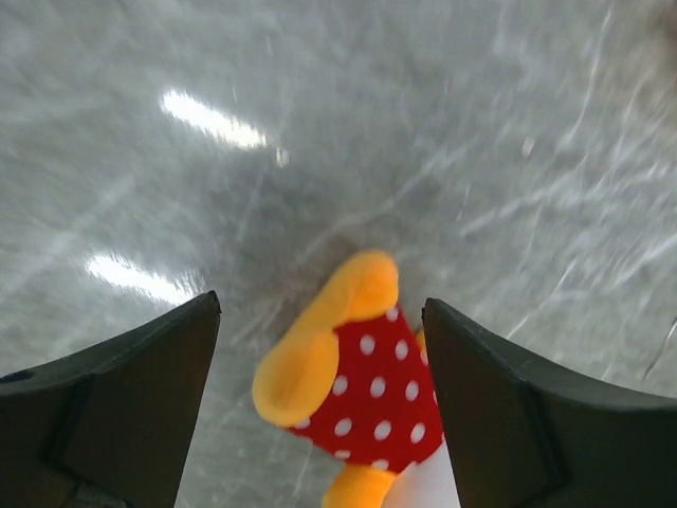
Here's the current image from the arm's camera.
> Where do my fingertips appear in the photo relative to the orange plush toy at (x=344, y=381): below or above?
Above
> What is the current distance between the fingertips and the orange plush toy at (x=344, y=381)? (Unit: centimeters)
About 5.5 cm
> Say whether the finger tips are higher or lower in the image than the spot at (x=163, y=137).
Lower
